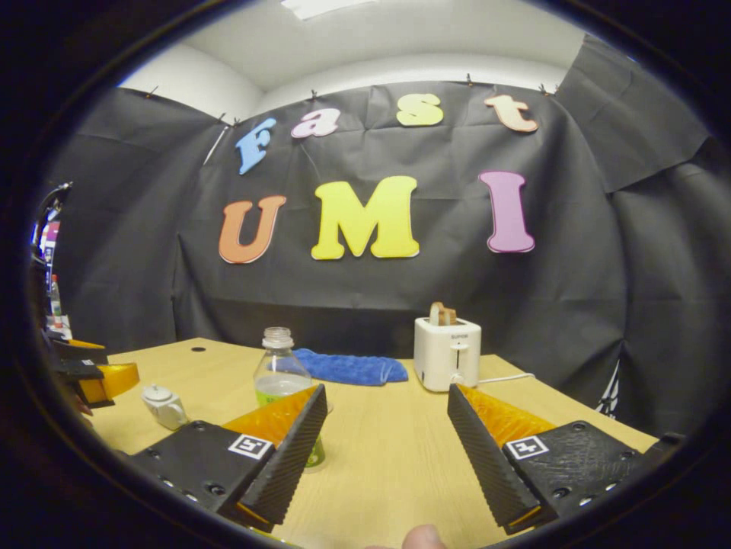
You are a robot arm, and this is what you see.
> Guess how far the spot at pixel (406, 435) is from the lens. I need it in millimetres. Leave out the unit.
290
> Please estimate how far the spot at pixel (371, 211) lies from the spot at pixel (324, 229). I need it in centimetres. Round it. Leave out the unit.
17
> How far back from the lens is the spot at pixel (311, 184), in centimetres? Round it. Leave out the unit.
86
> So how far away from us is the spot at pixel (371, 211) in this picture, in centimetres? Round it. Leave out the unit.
78
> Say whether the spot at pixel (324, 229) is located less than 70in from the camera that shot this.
Yes
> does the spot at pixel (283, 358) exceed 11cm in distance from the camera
Yes
